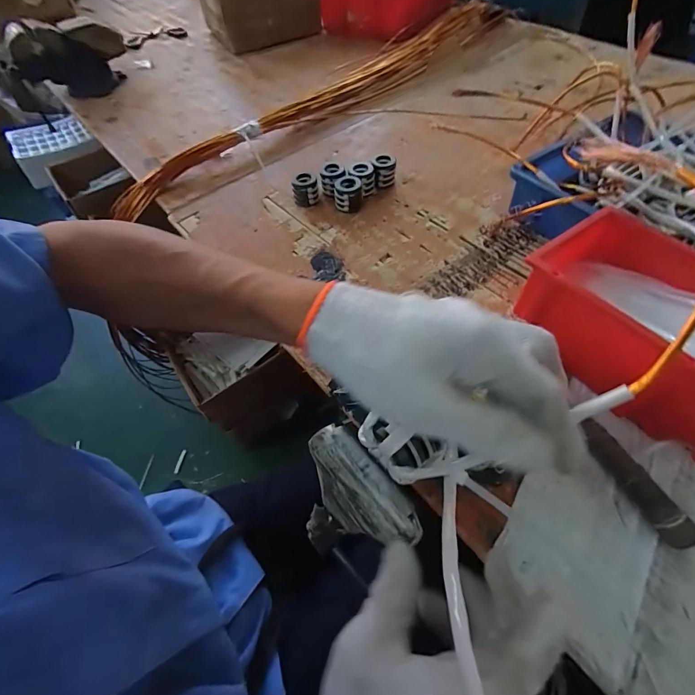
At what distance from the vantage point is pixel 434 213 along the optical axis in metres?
0.639

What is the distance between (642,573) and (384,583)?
27.3 centimetres

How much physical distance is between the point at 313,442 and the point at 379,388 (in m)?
0.123

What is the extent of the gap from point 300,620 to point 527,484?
297mm

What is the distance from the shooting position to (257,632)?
0.391 meters

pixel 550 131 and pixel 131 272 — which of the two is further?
pixel 550 131

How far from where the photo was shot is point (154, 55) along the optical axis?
4.029ft

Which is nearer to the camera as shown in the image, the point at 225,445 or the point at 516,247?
the point at 516,247

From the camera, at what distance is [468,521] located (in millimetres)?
355

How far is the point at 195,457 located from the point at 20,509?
1.110m

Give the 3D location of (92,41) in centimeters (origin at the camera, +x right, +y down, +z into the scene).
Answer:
(-70.1, -83.7, 98.7)

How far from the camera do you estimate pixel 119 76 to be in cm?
110.6

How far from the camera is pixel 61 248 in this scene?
26.1 centimetres

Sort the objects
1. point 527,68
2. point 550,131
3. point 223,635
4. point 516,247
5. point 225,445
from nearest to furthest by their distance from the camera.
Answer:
point 223,635
point 516,247
point 550,131
point 527,68
point 225,445

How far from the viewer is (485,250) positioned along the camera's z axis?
582 mm

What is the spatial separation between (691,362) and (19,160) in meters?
2.146

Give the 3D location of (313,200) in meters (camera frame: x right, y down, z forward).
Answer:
(-0.064, -0.267, 0.658)

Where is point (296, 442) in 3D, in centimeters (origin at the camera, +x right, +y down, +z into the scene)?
(-18.4, 34.8, 127.7)

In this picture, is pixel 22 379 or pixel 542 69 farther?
pixel 542 69

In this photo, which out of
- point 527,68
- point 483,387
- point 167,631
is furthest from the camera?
point 527,68

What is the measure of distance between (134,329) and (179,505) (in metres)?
0.734

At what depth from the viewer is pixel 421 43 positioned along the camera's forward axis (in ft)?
3.227

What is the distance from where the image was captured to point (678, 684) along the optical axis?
281 millimetres
